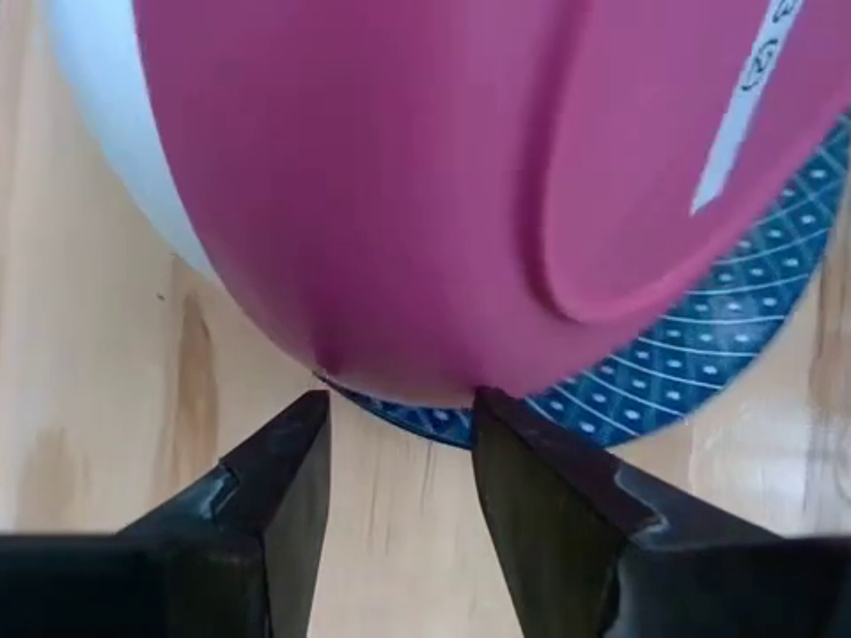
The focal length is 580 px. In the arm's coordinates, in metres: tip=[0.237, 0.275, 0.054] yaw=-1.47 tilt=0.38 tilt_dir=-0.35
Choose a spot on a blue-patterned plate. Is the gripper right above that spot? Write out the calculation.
Blue-patterned plate: at (663, 374)
Going straight down, the gripper lands at: (361, 377)
Offset right in the image ≈ 0.086 m
Offset up in the image ≈ 0.000 m
Image right, in the arm's axes = (cos(yaw), sin(yaw)) = (cos(-1.47), sin(-1.47)) = (0.101, -0.995)
Image up, in the arm's axes = (-sin(yaw), cos(yaw)) = (0.995, 0.101)
Move = offset right × image right + offset up × image up = 0.086 × (0.101, -0.995) + 0.000 × (0.995, 0.101) = (0.009, -0.086) m
Target = tip + move = (0.237, 0.275) + (0.009, -0.086) = (0.246, 0.189) m
Distance to move = √(0.009² + (-0.086)²) = 0.086 m
Lined up (within 0.02 m)? 0.086 ≥ 0.02, so no
